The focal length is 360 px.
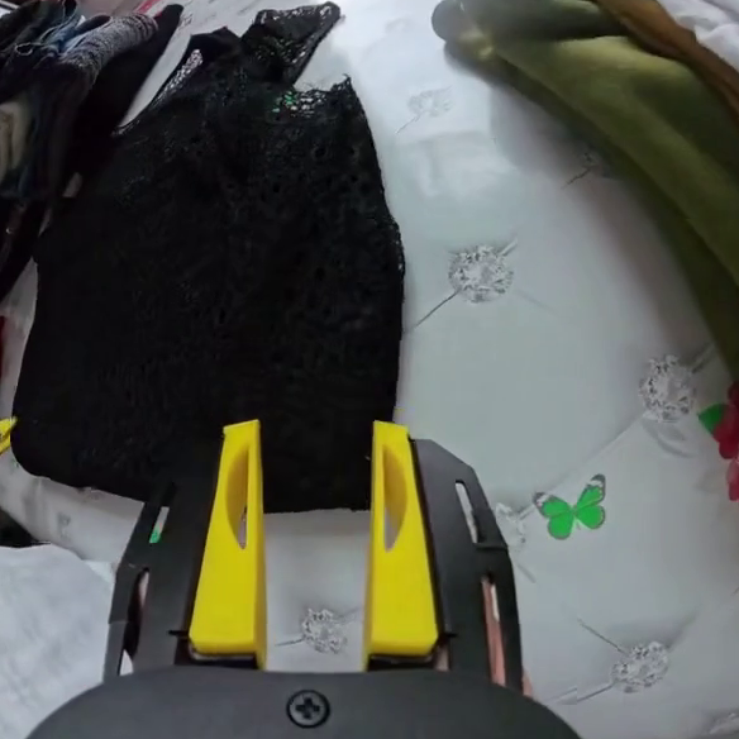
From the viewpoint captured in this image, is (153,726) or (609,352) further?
(609,352)

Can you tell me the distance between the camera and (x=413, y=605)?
0.061 m

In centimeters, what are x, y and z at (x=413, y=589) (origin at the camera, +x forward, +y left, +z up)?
(6.4, -1.1, -4.4)

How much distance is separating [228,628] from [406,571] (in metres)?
0.038

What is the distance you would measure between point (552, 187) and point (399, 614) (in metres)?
0.235

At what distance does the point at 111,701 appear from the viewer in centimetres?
2.8

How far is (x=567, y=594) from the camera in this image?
15.1 centimetres

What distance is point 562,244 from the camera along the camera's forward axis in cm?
18.9

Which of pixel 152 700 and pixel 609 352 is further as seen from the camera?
pixel 609 352

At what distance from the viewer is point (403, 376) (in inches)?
8.07

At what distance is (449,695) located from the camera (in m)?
0.040

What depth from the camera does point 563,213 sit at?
192 millimetres

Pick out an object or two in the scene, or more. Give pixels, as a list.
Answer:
- green garment (673, 180)
- bed (546, 384)

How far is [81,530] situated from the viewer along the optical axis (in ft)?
0.950

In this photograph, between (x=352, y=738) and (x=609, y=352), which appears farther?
(x=609, y=352)

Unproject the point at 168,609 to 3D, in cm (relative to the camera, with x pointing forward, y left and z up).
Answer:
(5.1, 3.8, -4.6)

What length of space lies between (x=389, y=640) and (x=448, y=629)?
12mm
